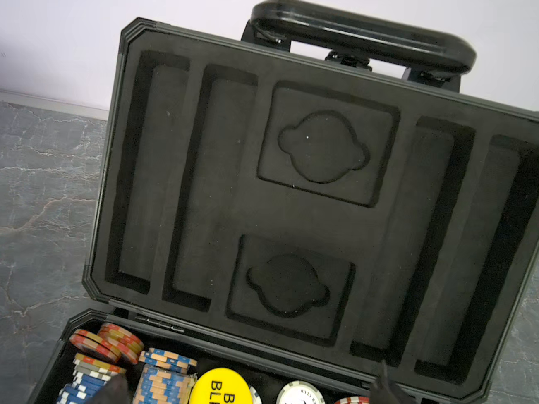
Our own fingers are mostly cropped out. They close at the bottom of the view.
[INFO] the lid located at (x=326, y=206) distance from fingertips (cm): 13.5
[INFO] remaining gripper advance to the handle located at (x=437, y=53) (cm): 12.4
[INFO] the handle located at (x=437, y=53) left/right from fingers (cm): 10.8 to the right
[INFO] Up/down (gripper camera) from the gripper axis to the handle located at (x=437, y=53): up
